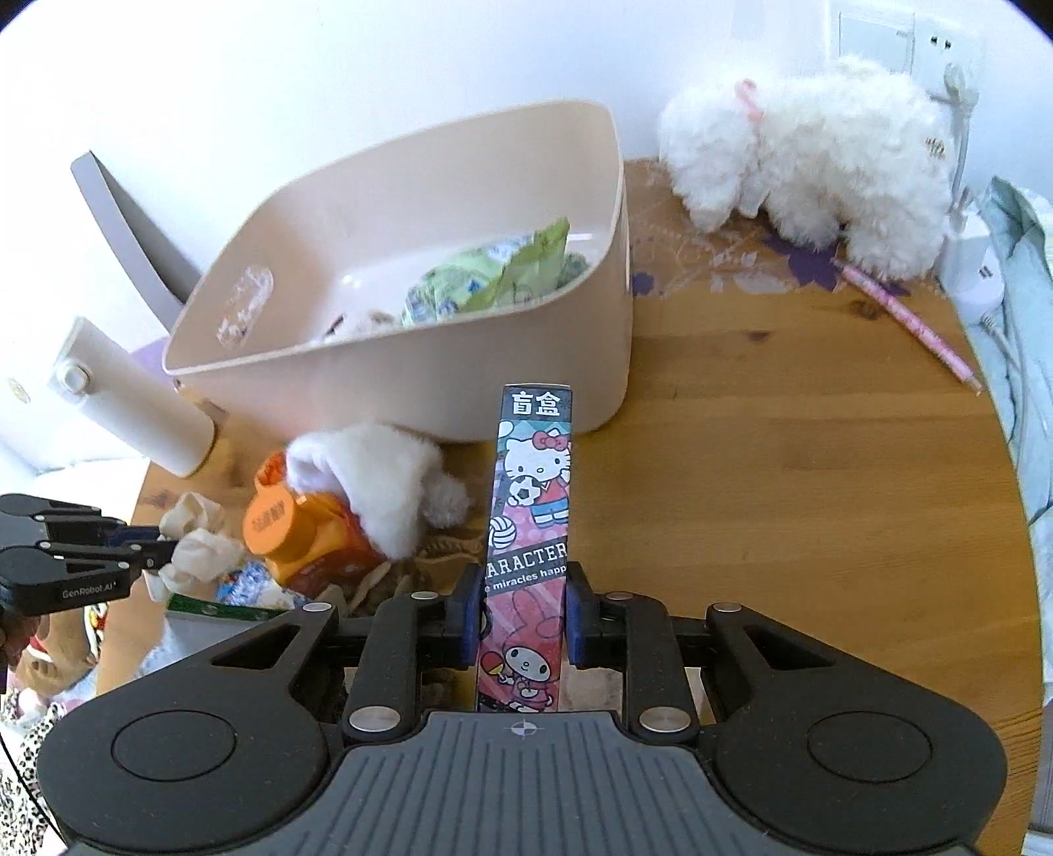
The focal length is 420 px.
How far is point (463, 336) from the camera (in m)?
0.14
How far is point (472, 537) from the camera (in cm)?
20.7
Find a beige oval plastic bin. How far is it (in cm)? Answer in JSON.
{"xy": [341, 241], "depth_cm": 30.8}
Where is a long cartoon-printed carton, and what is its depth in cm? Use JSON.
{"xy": [520, 649], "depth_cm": 10.5}
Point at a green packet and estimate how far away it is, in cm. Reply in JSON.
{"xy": [524, 268], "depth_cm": 19.5}
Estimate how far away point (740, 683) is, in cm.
6.2
